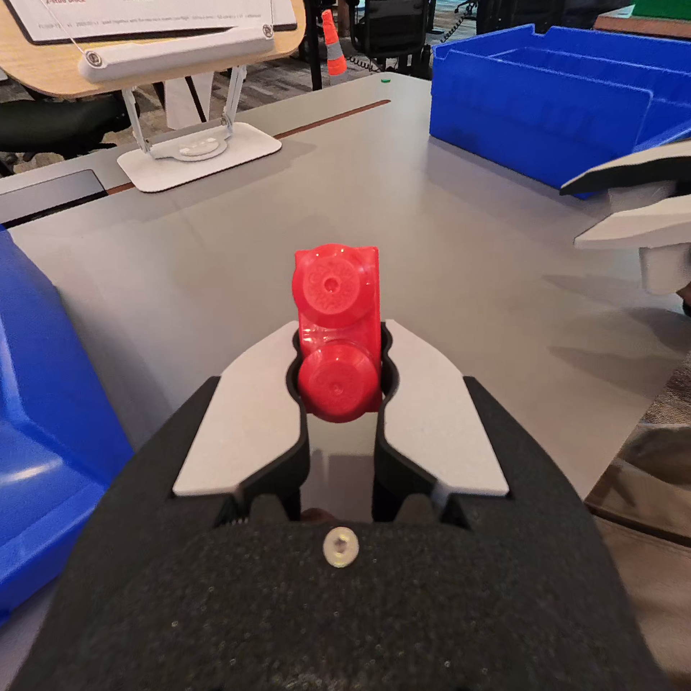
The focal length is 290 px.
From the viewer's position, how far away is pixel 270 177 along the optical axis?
410 millimetres

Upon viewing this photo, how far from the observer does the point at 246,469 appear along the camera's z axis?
0.065m

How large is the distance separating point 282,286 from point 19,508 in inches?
8.97

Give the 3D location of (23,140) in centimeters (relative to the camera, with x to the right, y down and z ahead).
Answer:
(-124.9, -79.6, 112.6)

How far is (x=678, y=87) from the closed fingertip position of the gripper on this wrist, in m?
0.562

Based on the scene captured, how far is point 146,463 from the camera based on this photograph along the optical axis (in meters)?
0.067

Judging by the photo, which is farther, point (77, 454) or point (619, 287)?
point (619, 287)

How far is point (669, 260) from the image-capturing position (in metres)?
0.171

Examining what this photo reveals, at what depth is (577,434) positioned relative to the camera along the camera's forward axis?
7.24 inches

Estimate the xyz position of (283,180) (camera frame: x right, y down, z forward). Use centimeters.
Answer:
(-8.6, -23.1, 40.4)

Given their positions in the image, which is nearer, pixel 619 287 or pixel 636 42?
pixel 619 287

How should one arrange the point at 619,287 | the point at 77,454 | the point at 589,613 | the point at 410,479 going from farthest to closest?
the point at 619,287
the point at 77,454
the point at 410,479
the point at 589,613

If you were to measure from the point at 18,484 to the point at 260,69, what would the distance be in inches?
199.75

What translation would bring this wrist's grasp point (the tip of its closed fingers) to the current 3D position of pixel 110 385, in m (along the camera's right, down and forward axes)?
(-0.177, 0.040, 0.077)

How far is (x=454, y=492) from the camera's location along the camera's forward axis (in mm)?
61

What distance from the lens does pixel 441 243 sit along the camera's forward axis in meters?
0.305

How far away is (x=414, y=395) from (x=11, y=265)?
0.898ft

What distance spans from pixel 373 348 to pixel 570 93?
0.390 meters

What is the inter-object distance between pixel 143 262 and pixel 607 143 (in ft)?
1.620

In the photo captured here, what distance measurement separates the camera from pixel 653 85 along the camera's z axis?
0.377 metres

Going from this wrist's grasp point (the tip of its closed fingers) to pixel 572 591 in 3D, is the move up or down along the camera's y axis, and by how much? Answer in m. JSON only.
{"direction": "down", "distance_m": 0.049}

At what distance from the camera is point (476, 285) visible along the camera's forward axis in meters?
0.266

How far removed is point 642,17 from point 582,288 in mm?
1640

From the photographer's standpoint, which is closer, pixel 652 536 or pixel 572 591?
pixel 572 591

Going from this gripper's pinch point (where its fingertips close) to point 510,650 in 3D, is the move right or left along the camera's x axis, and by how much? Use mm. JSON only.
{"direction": "right", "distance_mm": 23}

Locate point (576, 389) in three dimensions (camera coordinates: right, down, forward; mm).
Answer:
(161, 31, 202)

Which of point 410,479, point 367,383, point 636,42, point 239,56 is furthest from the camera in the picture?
point 636,42
